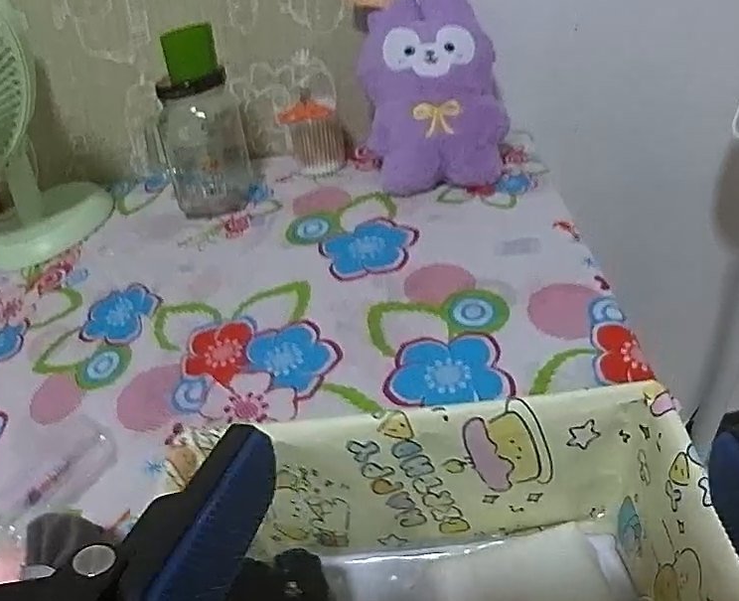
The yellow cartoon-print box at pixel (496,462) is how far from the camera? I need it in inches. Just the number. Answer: 9.1
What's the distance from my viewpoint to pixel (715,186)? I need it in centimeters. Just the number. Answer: 72.7
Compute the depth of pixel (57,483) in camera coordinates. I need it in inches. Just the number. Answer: 13.1
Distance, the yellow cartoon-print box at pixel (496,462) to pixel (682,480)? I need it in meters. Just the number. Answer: 0.074
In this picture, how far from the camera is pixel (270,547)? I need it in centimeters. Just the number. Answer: 26.8
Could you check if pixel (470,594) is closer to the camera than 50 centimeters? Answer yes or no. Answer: yes
